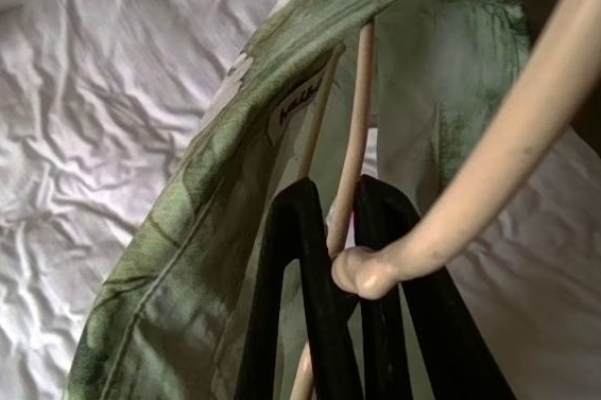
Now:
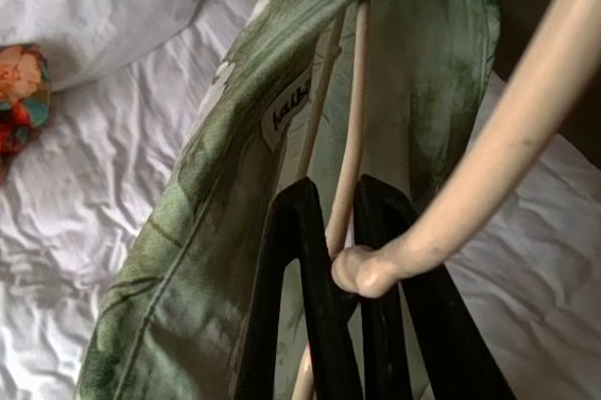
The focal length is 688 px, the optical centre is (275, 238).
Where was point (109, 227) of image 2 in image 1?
[36, 161]
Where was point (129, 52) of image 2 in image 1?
out of view
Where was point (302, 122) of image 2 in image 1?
moved
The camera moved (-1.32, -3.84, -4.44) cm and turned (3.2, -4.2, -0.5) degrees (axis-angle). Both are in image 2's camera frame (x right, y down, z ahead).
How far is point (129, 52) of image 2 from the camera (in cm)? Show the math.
Match in image 1: out of view, so can't triangulate
Estimated depth: about 111.4 cm
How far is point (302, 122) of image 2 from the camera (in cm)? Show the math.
Match in image 1: it moved, so can't triangulate
Estimated depth: about 17.8 cm
